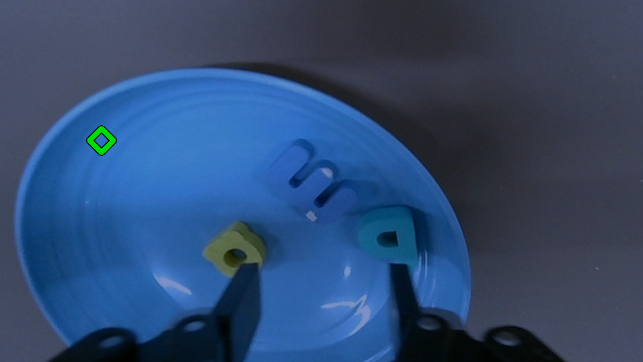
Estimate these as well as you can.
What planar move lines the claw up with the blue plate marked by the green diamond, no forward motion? Needs 9.4 cm to the left and 5.4 cm up to point at the blue plate marked by the green diamond.
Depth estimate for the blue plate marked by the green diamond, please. The depth is 17.9 cm.
